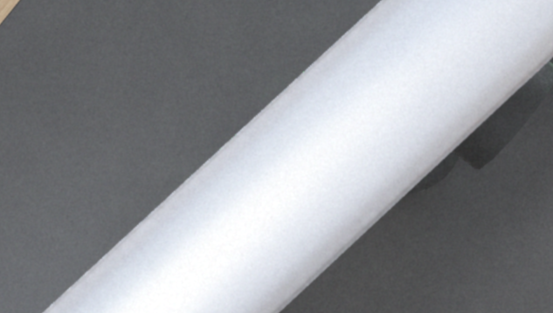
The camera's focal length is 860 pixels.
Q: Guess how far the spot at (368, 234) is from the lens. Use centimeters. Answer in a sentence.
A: From the lens, the spot at (368, 234) is about 61.2 centimeters away.
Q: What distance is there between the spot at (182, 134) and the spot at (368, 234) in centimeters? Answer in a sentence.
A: Between the spot at (182, 134) and the spot at (368, 234), the distance is 15.0 centimeters.
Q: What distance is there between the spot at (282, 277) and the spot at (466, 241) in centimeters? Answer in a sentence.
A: The 3D distance between the spot at (282, 277) and the spot at (466, 241) comes to 38.2 centimeters.
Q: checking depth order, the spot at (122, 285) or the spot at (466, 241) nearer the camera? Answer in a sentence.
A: Between the spot at (122, 285) and the spot at (466, 241), the lens is nearest to the spot at (122, 285).
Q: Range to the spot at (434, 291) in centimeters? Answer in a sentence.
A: Looking through the camera, the spot at (434, 291) is about 60.8 centimeters away.
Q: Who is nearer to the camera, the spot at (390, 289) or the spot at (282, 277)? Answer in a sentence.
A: Measured from the camera, the closer of the spot at (390, 289) and the spot at (282, 277) is the spot at (282, 277).
